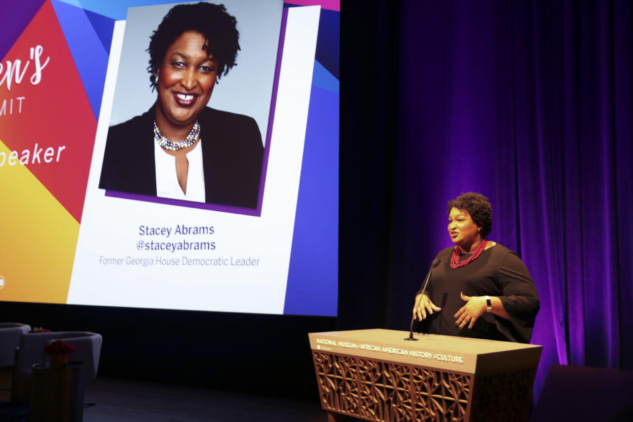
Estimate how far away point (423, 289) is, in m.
2.232
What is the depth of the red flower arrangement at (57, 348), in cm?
259.8
